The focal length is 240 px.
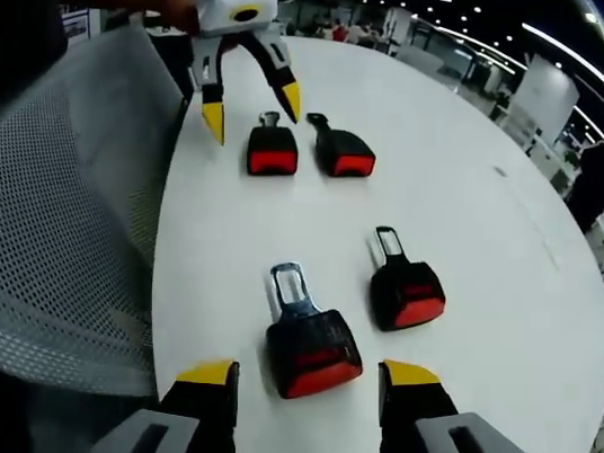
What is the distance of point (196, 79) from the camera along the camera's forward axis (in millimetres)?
202

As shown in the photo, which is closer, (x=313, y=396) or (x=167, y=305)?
(x=313, y=396)

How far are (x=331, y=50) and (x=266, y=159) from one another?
1084 millimetres

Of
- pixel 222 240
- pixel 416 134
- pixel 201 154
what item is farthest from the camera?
pixel 416 134

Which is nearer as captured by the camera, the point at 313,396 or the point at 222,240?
the point at 313,396

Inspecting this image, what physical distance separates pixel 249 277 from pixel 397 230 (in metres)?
0.15

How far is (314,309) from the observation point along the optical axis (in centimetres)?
15.4

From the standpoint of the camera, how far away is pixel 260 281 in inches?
6.86

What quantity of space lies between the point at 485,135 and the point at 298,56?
2.257 feet

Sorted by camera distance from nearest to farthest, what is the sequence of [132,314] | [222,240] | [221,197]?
[132,314] < [222,240] < [221,197]

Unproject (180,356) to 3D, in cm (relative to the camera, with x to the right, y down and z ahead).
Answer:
(-8.2, 8.6, 12.8)

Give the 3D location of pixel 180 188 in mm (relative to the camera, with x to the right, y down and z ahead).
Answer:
(-124, -41, 222)

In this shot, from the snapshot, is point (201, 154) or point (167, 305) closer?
point (167, 305)

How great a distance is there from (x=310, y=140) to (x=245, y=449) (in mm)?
333

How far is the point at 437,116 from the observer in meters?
0.52

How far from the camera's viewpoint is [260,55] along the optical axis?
0.22 meters

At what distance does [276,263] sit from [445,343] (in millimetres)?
162

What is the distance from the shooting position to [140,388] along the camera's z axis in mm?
104

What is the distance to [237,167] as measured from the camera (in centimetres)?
25.2

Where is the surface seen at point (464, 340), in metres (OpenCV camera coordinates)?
(0.150, 0.100, 0.162)

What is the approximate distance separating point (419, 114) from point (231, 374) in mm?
617

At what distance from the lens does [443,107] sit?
623 mm

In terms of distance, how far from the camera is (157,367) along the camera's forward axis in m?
0.12
